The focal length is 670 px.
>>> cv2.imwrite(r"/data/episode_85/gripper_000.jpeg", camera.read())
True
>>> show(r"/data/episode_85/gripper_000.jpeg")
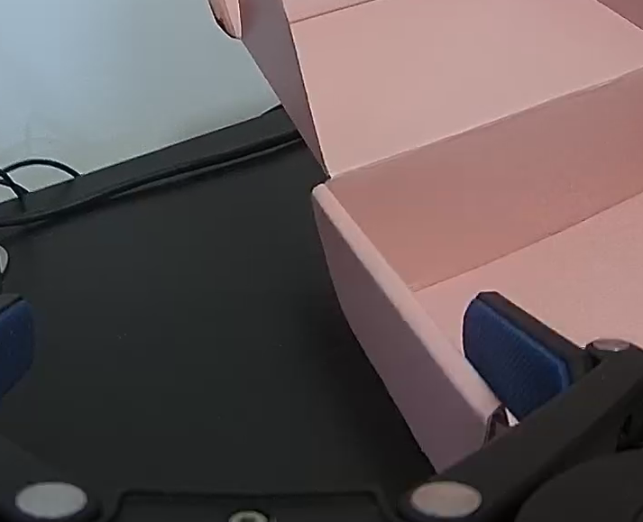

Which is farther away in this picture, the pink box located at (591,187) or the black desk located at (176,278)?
The black desk.
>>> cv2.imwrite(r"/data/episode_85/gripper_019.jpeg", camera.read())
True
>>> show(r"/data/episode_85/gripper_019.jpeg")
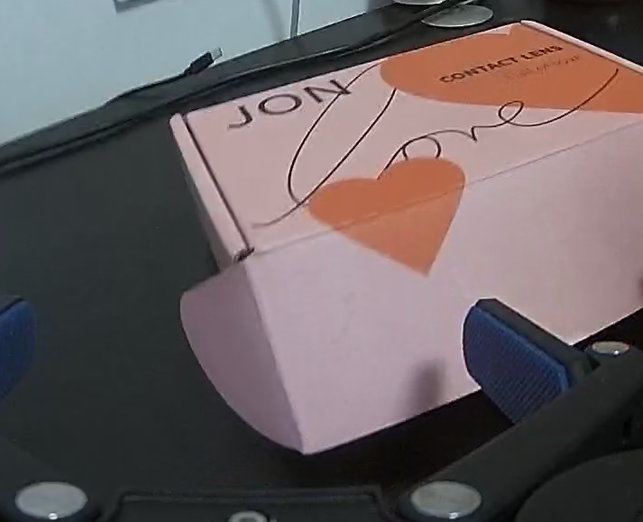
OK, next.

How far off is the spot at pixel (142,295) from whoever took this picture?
Approximately 0.272 metres.
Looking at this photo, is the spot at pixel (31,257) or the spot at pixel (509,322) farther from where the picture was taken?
The spot at pixel (31,257).
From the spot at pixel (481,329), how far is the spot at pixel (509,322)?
Approximately 0.009 metres.
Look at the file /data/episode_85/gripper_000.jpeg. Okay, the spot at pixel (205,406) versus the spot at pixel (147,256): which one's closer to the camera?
The spot at pixel (205,406).
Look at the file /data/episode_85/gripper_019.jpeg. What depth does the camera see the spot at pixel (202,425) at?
Approximately 0.209 metres.
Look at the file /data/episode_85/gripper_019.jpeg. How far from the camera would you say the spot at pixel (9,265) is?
Approximately 0.304 metres.
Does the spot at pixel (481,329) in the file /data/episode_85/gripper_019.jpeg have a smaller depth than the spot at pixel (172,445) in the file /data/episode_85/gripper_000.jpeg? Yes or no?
Yes.
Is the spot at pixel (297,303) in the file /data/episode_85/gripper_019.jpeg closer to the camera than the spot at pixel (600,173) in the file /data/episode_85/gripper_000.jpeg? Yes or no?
Yes.
